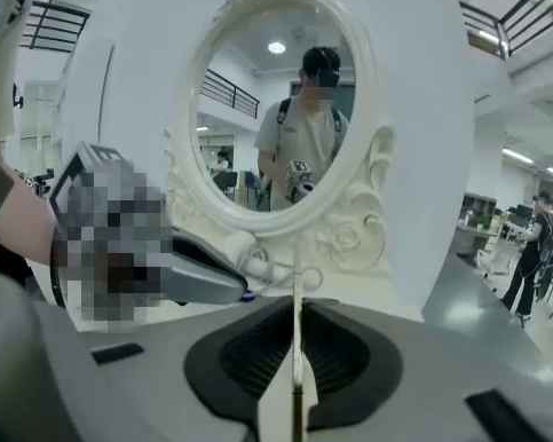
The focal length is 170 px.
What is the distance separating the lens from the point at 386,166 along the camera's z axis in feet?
0.910

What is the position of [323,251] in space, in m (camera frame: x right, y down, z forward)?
(0.106, 0.070, 0.383)

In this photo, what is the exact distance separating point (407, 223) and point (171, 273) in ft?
1.337

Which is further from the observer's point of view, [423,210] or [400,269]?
[400,269]

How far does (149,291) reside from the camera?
0.124 m

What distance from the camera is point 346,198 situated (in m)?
0.326

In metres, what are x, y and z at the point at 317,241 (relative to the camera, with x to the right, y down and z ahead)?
(0.093, 0.046, 0.383)

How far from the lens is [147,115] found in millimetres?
496

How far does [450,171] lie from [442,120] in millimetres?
111

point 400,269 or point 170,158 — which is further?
point 170,158

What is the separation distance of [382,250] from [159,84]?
842mm

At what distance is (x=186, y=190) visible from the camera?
500mm

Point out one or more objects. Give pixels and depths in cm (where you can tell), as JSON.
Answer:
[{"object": "mirror", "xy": [273, 115]}, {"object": "stick", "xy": [298, 306], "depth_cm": 10.4}]

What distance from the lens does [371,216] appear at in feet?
1.048

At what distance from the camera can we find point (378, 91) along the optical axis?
0.239 meters

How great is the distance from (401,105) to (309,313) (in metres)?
0.383

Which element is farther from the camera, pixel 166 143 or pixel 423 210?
pixel 166 143

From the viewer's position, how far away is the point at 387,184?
11.58 inches
